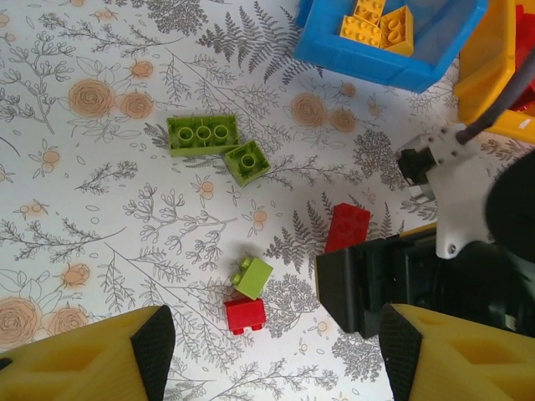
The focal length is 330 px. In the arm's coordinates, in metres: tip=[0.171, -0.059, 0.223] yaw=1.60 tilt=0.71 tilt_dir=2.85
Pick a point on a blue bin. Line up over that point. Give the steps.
Blue bin: at (445, 22)
Going straight down, the gripper lands at: (215, 288)
Error right in the image ≈ 0.219 m
Error up in the image ≈ 0.258 m
Image right, in the arm's axes = (cos(yaw), sin(yaw)) = (cos(1.60), sin(1.60)) = (-0.029, 1.000)
Image up, in the arm's axes = (-sin(yaw), cos(yaw)) = (-1.000, -0.029)
Move = error right * image right + error up * image up = 0.219 * (-0.029, 1.000) + 0.258 * (-1.000, -0.029) = (-0.264, 0.212) m
Target = tip + move = (0.171, -0.059) + (-0.264, 0.212) = (-0.093, 0.153) m
Distance to move = sqrt((-0.264)^2 + 0.212^2) = 0.339 m
Lined up to begin with (within 0.02 m)? 0.339 >= 0.02, so no
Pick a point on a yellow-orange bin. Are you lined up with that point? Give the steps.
Yellow-orange bin: at (487, 54)
Going straight down, the gripper lands at: (215, 288)
Error right in the image ≈ 0.294 m
Error up in the image ≈ 0.249 m
Image right, in the arm's axes = (cos(yaw), sin(yaw)) = (cos(1.60), sin(1.60)) = (-0.029, 1.000)
Image up, in the arm's axes = (-sin(yaw), cos(yaw)) = (-1.000, -0.029)
Move = error right * image right + error up * image up = 0.294 * (-0.029, 1.000) + 0.249 * (-1.000, -0.029) = (-0.258, 0.287) m
Target = tip + move = (0.171, -0.059) + (-0.258, 0.287) = (-0.087, 0.228) m
Distance to move = sqrt((-0.258)^2 + 0.287^2) = 0.386 m
Lined up (within 0.02 m)? 0.386 >= 0.02, so no
